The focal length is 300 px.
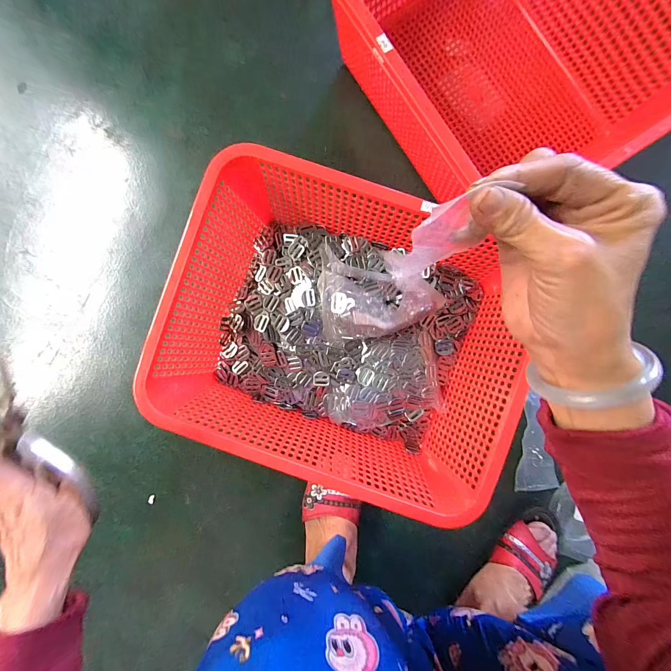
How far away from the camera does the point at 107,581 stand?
0.511 metres

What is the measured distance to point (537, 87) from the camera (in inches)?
19.57

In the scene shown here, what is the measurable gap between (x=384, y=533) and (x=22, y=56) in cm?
107.6

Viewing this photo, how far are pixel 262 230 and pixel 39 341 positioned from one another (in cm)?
44.7

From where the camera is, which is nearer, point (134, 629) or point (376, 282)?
point (376, 282)

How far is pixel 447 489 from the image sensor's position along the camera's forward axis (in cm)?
38.8

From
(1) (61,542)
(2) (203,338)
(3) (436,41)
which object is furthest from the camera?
(3) (436,41)

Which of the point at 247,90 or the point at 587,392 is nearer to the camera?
the point at 587,392

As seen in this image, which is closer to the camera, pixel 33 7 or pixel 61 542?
pixel 61 542

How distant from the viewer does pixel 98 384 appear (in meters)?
0.534

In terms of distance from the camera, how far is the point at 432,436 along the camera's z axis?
1.593 feet

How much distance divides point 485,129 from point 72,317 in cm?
78.3

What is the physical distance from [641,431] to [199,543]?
612 millimetres

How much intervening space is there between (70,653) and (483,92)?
871 millimetres

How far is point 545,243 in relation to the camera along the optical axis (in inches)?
5.38

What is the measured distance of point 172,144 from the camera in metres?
0.524

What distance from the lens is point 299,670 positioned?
0.147 m

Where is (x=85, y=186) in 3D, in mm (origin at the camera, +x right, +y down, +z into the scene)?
(-444, -265, 529)

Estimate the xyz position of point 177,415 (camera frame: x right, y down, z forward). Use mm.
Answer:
(-197, 99, 372)

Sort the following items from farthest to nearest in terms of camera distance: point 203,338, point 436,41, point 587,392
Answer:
point 436,41 → point 203,338 → point 587,392

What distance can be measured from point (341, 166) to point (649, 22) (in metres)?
0.442

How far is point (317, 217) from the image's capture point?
450 mm

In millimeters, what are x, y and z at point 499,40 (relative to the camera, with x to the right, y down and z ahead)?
(276, -496, 501)
